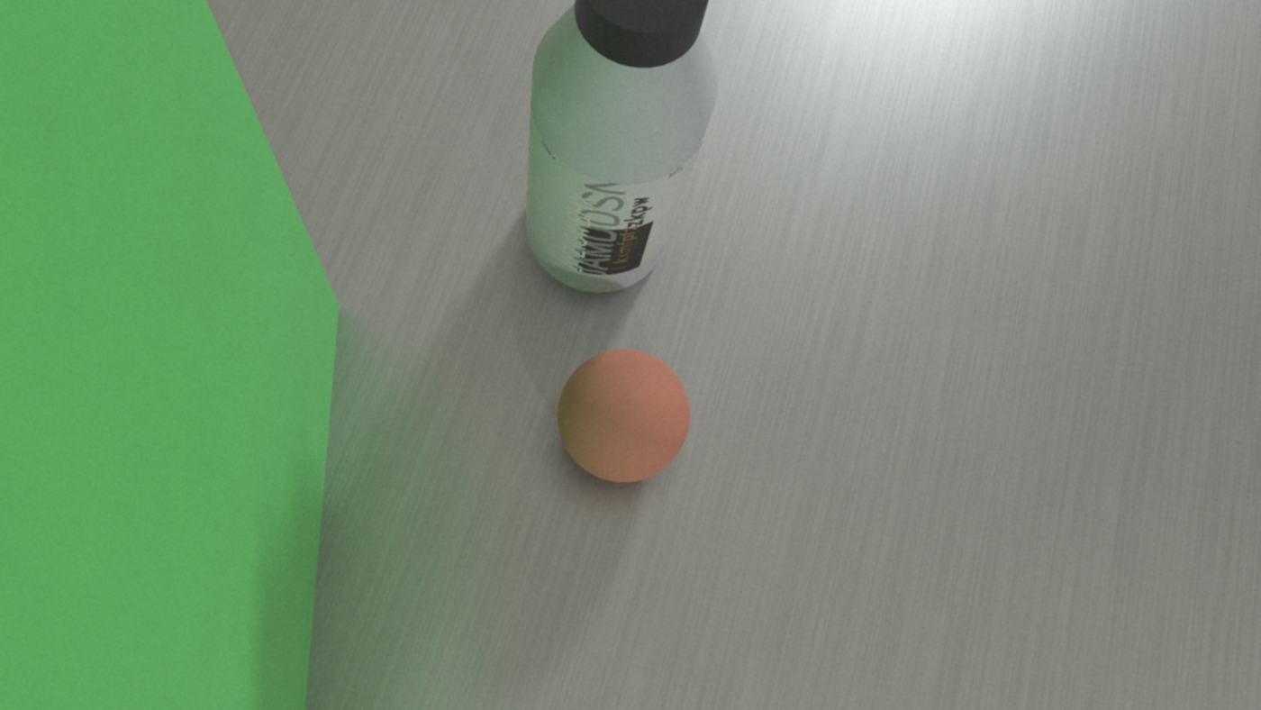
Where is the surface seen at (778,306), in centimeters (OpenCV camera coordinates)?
(5.0, -1.6, 34.0)

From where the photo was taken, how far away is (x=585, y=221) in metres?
0.286

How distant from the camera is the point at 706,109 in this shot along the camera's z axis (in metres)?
0.254

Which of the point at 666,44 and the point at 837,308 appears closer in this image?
the point at 666,44

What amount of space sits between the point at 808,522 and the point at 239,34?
0.838 ft

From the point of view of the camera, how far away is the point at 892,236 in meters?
0.354

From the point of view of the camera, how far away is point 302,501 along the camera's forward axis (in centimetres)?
27.3

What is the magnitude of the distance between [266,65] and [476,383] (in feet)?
0.447

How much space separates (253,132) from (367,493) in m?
0.127

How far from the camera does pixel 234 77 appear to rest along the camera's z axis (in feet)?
0.653

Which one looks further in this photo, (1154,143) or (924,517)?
(1154,143)

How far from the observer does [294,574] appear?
0.869 feet

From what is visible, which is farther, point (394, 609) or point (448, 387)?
point (448, 387)

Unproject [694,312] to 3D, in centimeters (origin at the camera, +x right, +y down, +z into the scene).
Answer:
(2.1, -1.4, 33.6)

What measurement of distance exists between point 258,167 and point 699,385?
0.522 feet

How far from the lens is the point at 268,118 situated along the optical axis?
0.340 meters

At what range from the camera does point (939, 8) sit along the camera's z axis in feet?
1.274
